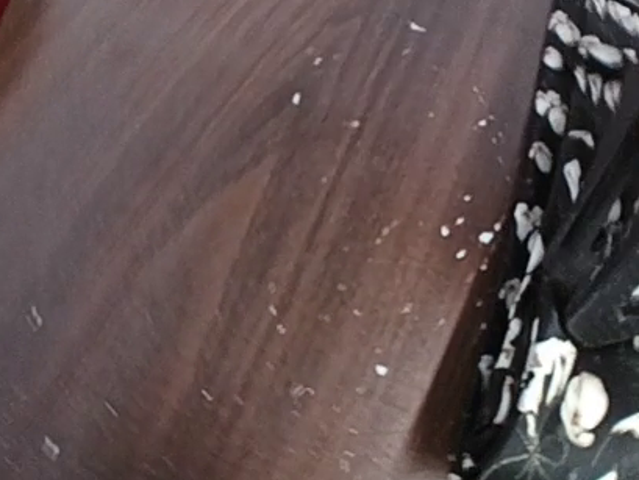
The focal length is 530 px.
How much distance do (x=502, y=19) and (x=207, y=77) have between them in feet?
0.453

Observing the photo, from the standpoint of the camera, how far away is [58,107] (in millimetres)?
205

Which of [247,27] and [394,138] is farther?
[247,27]

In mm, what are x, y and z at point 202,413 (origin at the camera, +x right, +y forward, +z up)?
(-38, 162, -56)

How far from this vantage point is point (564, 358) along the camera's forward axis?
0.440ft

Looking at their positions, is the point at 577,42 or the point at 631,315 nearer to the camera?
the point at 631,315

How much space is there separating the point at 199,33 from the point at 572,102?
0.534ft

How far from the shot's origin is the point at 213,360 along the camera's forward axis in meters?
0.168

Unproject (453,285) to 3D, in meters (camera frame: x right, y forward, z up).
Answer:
(0.047, 0.178, -0.016)

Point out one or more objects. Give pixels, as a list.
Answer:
- tie (566, 413)

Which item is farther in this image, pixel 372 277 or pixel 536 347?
pixel 372 277

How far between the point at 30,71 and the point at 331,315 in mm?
179

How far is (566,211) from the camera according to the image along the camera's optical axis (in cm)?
17.2

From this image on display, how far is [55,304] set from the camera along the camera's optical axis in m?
0.174

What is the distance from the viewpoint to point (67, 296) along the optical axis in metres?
0.175

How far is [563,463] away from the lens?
0.398ft

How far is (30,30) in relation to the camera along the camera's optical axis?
0.731ft

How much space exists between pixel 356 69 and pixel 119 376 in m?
0.150
